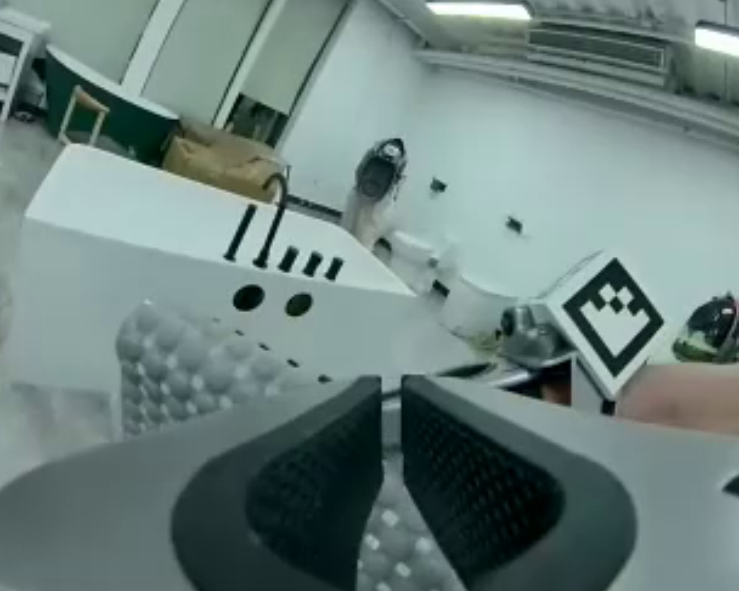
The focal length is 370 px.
Does the surface at 149,295 fall at a range of less than 2 m from the camera? Write 1 for yes and 0 for no.
=> 1
Does the surface at 674,71 fall at a range of less than 4.3 m from the camera? Write 1 for yes and 0 for no.
=> 1
Does the surface at 436,173 fall at a range of less than 10 m from the camera? Write 1 for yes and 0 for no.
=> 1
Does the surface at 618,66 fall at a range of less than 0.9 m from the camera? Write 1 for yes and 0 for no.
=> 0
Does the surface at 161,115 fall at a range of less than 6 m from the camera? Write 1 for yes and 0 for no.
=> 1
Does the surface at 494,166 fall at a range of less than 9 m from the camera? Write 1 for yes and 0 for no.
=> 1
